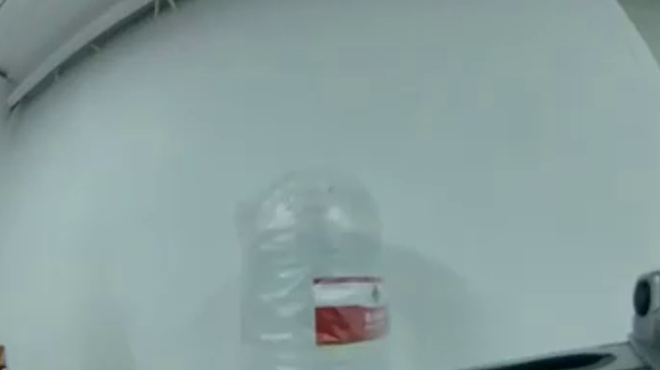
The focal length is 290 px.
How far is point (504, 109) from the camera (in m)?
0.704
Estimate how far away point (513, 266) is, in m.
0.612
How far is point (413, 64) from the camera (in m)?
0.804
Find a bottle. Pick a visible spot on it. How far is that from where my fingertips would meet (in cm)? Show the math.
Where the fingertips would meet: pixel (357, 365), depth ≈ 11.0 cm
Bottle: pixel (314, 289), depth ≈ 41.7 cm
Ahead = object depth - fingertip depth = 41.7 - 11.0 = 30.7 cm
Right of the fingertips ≈ -4.1 cm
Down from the fingertips ≈ 3.1 cm
Distance = √(ahead² + right² + down²) = √(30.7² + (-4.1)² + 3.1²) = 31.1 cm
